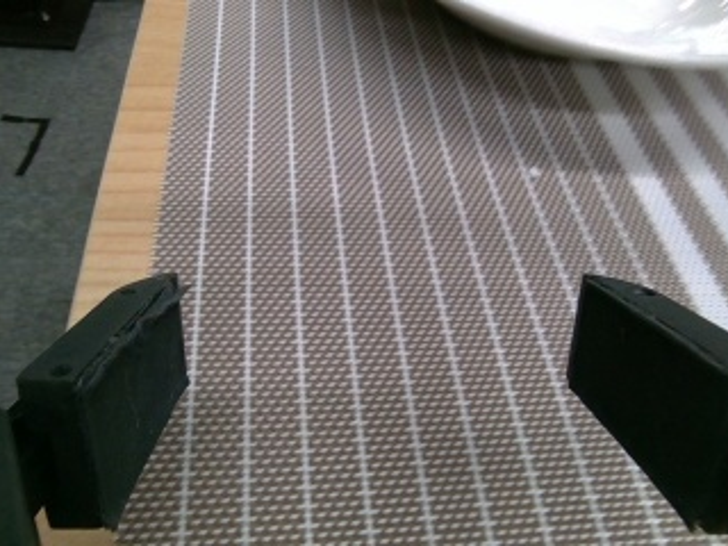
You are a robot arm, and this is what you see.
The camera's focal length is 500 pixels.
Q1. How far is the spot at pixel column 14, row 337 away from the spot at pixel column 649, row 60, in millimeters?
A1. Roughly 898 mm.

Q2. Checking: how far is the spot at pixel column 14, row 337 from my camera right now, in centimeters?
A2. The depth is 75.3 cm.

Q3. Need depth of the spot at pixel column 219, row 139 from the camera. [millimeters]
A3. It's 153 mm away.

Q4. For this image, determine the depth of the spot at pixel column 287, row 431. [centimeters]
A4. Roughly 11.0 cm from the viewpoint.

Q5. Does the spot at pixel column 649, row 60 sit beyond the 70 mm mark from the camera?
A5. Yes.

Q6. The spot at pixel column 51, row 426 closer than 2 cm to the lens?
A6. No.

